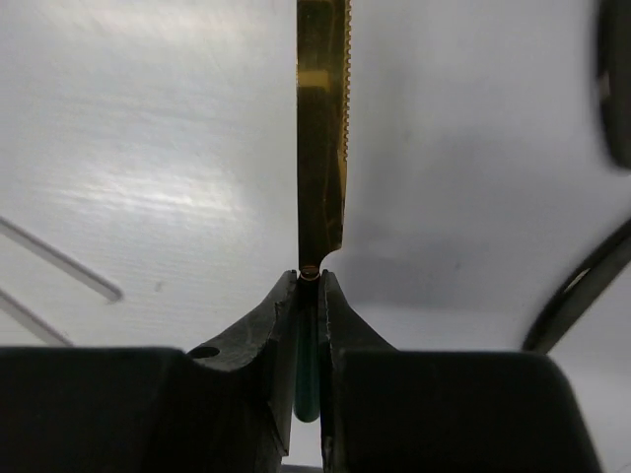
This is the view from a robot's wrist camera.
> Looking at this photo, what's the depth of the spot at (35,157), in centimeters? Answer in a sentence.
Seen from the camera, the spot at (35,157) lies at a depth of 16.1 centimetres.
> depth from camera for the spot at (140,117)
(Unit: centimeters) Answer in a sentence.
Relative to the camera, the spot at (140,117) sits at a depth of 15.7 centimetres.
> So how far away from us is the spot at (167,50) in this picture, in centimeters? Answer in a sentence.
The z-distance from the camera to the spot at (167,50) is 14.8 centimetres.
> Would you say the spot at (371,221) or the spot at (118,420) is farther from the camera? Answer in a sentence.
When the spot at (371,221) and the spot at (118,420) are compared by camera distance, the farther is the spot at (371,221).
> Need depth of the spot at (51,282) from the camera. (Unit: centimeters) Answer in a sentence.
From where the picture was taken, the spot at (51,282) is about 18.0 centimetres away.
